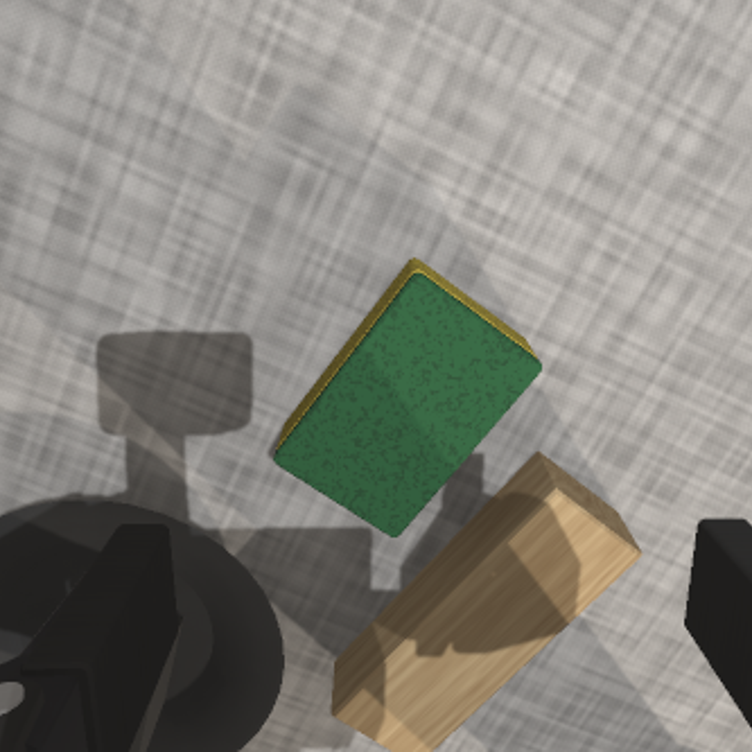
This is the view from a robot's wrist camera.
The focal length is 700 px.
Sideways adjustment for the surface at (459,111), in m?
0.020 metres right
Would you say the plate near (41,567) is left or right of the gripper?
left
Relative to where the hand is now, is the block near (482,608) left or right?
right
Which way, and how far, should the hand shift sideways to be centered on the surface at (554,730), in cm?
7.5 centimetres right
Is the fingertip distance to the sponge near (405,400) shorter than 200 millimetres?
yes
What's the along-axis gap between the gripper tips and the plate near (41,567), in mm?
159 millimetres
